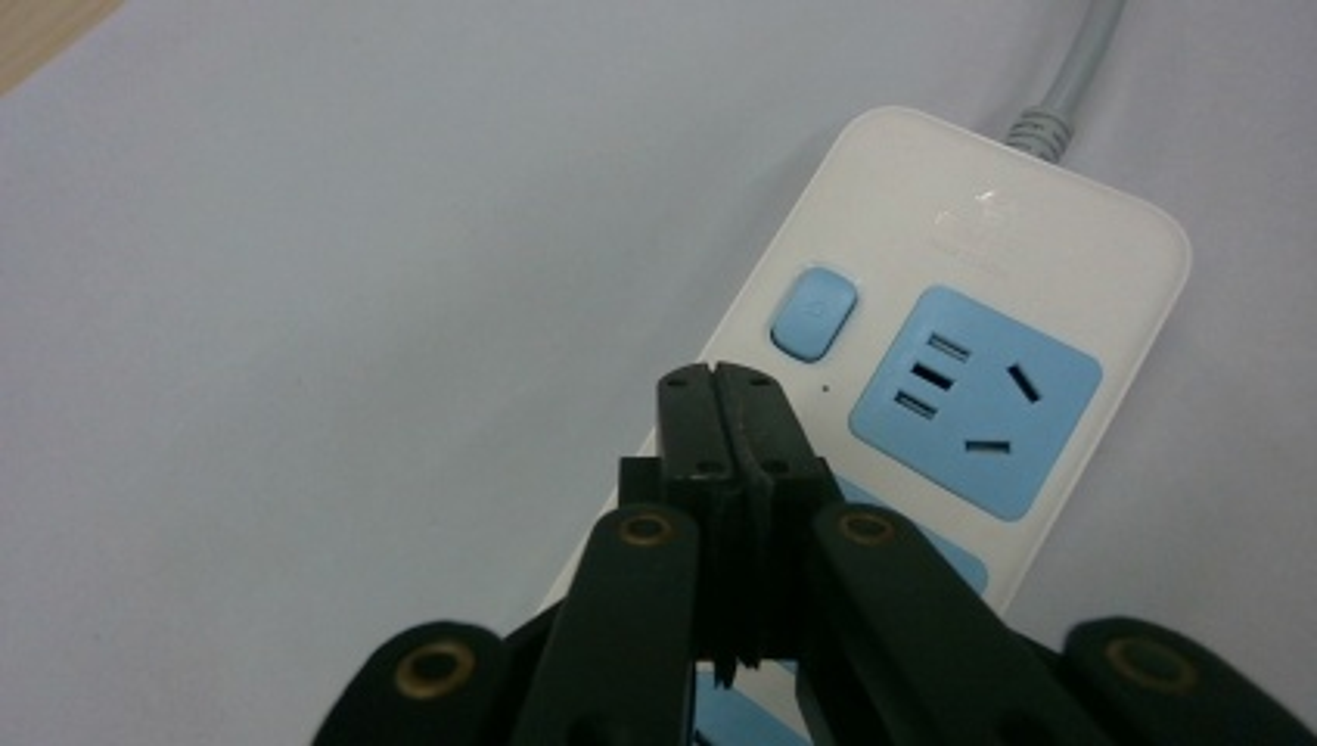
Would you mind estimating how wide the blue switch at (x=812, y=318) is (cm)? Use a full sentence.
From the image, the width of the blue switch at (x=812, y=318) is estimated at 1.2 centimeters.
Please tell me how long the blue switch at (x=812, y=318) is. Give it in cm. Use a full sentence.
Lengthwise, the blue switch at (x=812, y=318) comes in at around 1.9 centimeters.
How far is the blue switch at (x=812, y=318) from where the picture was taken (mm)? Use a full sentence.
The blue switch at (x=812, y=318) lies at roughly 133 millimeters from the camera.
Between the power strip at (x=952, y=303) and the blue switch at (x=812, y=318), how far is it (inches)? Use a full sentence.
The actual distance between the blue switch at (x=812, y=318) and the power strip at (x=952, y=303) is close to 1.0 inches.
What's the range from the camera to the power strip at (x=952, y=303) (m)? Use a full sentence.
Looking through the camera, the power strip at (x=952, y=303) is about 0.130 meters away.
